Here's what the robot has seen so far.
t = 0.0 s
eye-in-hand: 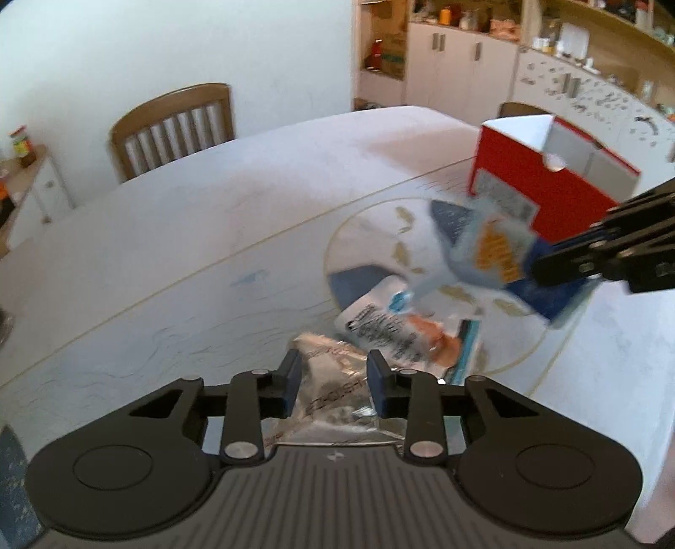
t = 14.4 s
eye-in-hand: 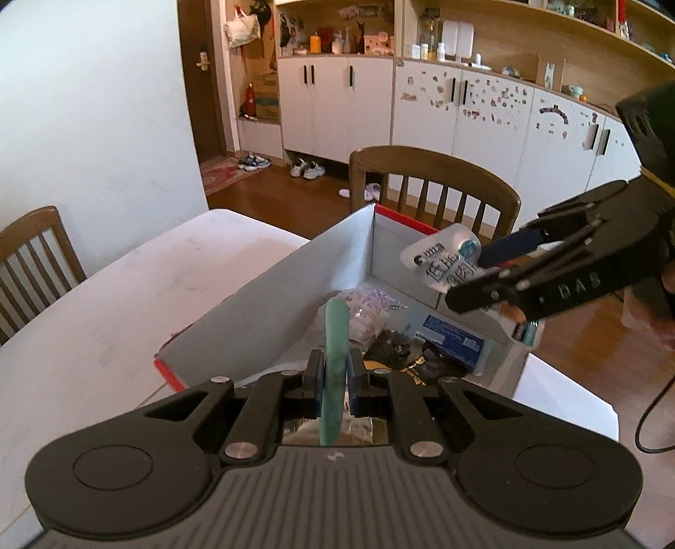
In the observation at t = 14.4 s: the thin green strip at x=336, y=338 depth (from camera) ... 5.0 inches
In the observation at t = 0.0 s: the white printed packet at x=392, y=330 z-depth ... 9.7 inches
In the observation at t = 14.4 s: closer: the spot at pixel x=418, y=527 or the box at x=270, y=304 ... the spot at pixel x=418, y=527
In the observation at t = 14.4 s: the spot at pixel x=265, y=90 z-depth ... 87.4 inches
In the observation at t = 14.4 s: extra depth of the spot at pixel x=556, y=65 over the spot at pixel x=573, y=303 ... 39.7 inches
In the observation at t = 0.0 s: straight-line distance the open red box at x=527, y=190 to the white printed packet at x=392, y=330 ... 10.1 inches
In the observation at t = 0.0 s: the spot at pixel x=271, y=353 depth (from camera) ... 9.8 inches
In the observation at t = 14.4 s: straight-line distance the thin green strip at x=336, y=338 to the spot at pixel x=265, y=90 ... 106.4 inches
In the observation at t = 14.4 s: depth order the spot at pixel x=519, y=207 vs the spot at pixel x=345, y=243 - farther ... the spot at pixel x=519, y=207
